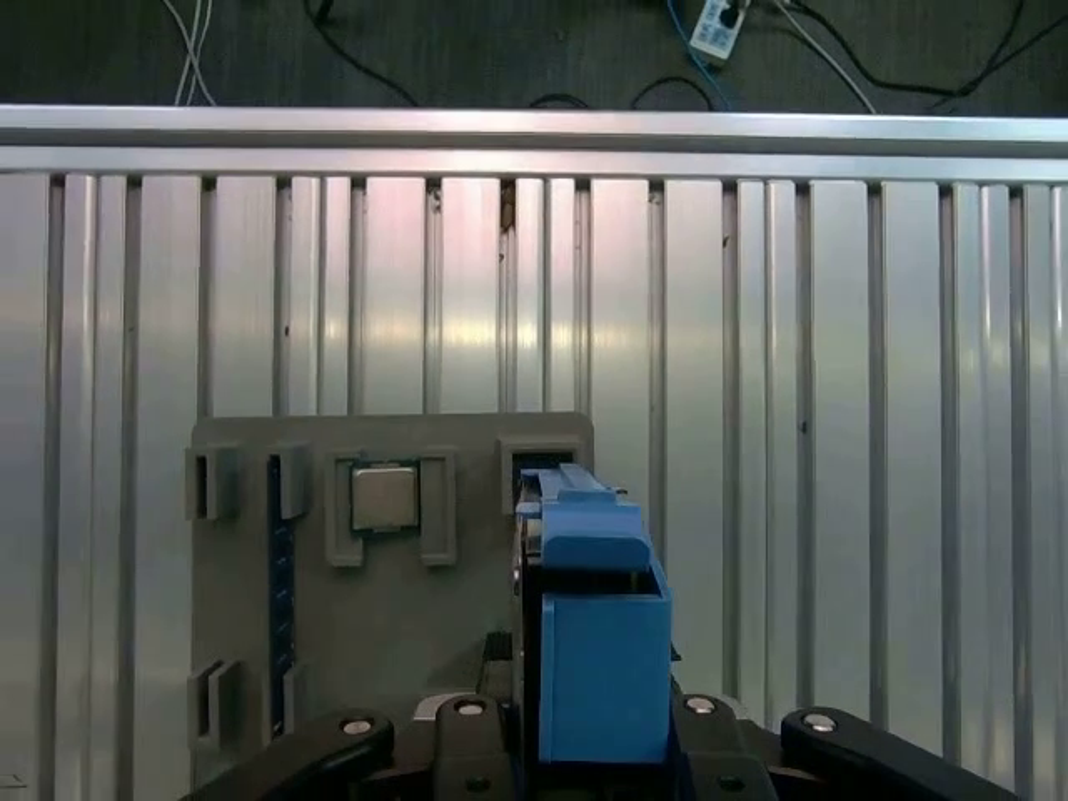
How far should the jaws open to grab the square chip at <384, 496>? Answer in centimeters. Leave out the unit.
3.2
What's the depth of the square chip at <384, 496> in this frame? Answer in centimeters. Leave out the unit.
33.1
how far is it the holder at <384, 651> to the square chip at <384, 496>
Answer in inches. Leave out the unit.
3.2
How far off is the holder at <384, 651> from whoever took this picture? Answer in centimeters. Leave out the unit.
33.8
